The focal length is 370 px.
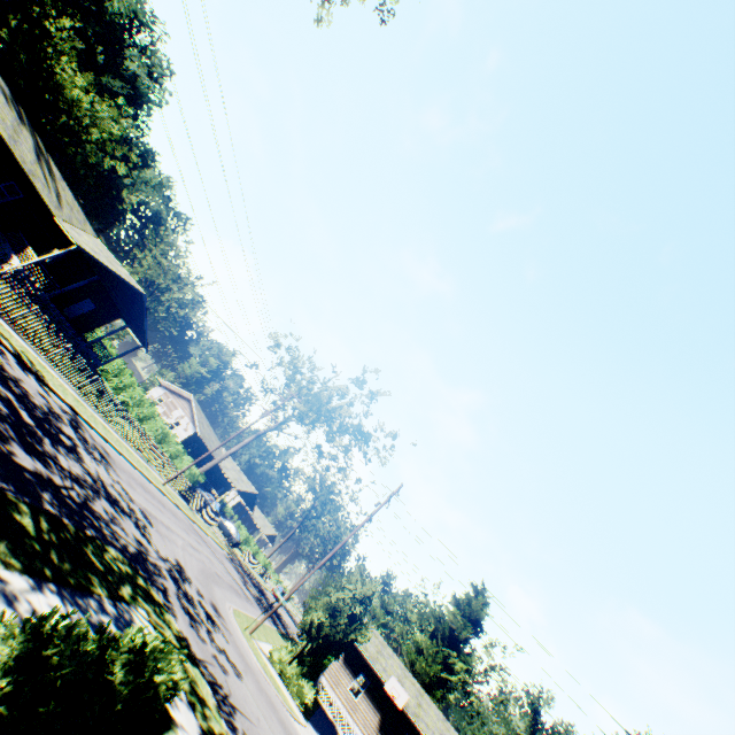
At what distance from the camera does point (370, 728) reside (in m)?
27.8

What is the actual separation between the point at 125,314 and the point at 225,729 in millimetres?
30045

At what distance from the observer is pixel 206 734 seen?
310 inches

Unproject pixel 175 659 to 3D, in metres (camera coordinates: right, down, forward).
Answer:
(-3.59, 5.45, 6.86)

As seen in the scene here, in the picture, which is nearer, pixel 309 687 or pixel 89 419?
pixel 89 419

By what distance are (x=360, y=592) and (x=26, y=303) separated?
72.9 feet

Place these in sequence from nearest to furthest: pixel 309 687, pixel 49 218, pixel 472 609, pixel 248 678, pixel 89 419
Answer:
pixel 248 678
pixel 89 419
pixel 309 687
pixel 49 218
pixel 472 609

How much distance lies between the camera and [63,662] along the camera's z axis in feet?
14.0

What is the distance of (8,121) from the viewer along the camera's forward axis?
23.8m

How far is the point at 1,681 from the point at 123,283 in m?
31.3

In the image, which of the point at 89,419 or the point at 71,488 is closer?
the point at 71,488

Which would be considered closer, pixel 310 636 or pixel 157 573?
pixel 157 573

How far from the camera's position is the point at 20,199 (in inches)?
1005

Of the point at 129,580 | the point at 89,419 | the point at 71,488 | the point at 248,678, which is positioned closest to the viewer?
the point at 129,580

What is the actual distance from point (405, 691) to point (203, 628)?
23.0m

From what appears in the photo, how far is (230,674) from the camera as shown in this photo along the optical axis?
12445 mm

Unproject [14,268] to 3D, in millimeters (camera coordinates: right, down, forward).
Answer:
(-22702, -6386, 23625)

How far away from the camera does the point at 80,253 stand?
2777 cm

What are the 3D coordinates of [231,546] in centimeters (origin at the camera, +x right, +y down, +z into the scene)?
(-1749, 2295, 4722)

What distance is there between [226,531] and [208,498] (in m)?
4.86

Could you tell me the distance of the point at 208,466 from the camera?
3569 cm

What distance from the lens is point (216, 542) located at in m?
34.2

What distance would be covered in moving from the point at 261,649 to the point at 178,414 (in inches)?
1442
